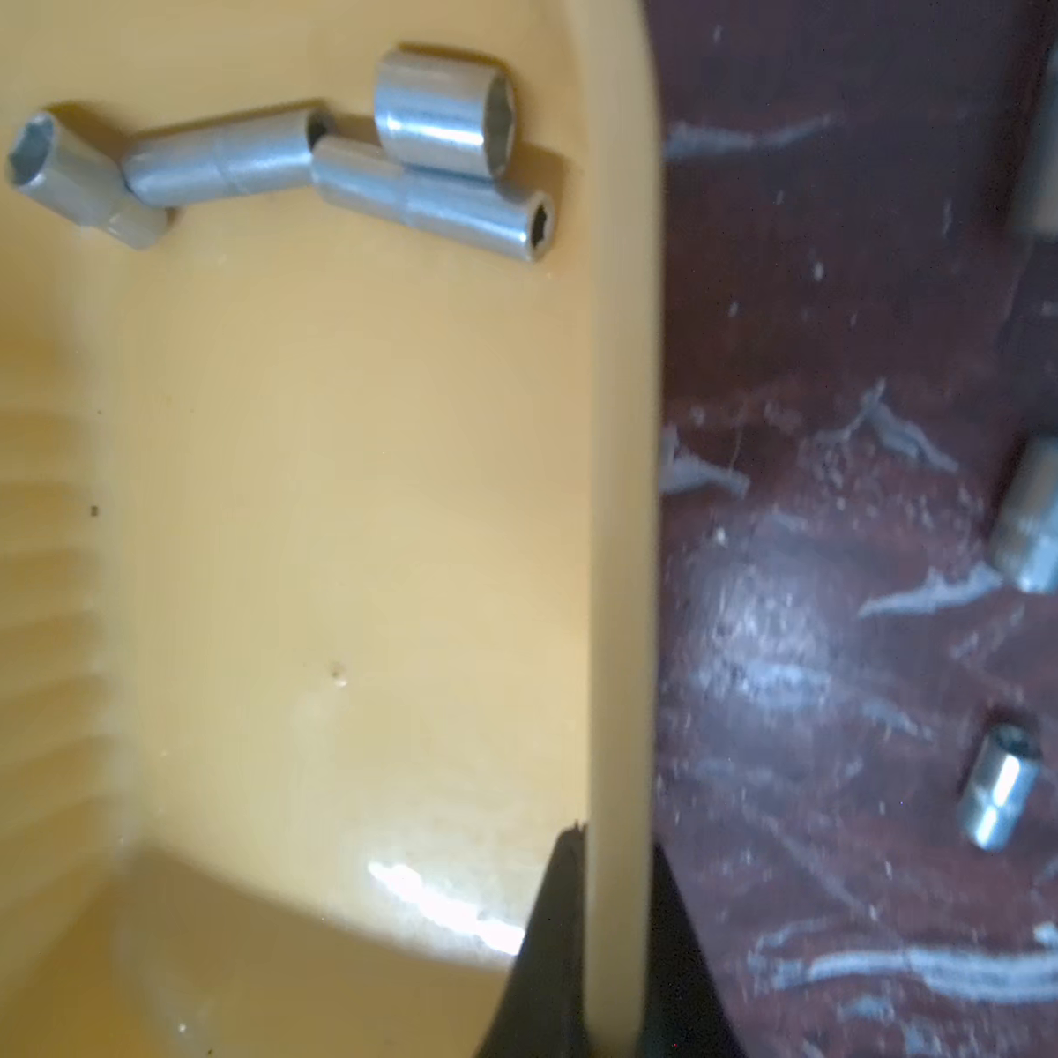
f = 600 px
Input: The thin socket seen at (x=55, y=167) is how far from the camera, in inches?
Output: 4 inches
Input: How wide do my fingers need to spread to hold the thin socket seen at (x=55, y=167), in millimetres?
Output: 14 millimetres
